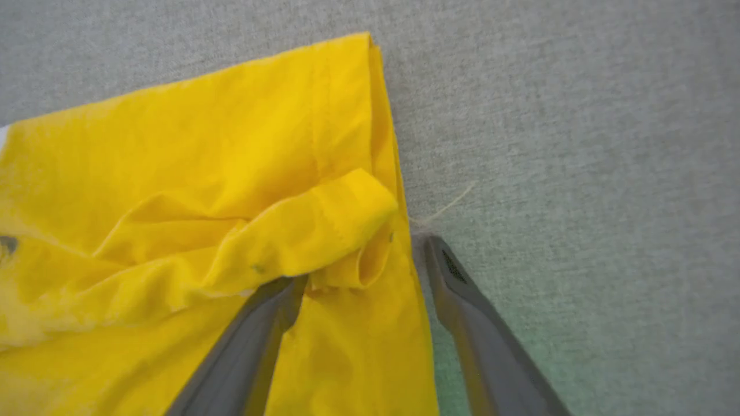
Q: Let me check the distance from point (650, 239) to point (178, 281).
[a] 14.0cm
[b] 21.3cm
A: a
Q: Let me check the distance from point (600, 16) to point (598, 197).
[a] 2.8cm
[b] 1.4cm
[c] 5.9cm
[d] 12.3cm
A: c
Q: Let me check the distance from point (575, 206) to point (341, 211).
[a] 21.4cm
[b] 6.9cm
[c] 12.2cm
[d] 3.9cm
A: b
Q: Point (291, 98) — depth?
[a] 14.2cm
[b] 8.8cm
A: b
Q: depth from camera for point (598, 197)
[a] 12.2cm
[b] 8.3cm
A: b
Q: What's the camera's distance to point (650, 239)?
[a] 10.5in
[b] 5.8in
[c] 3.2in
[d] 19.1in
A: c
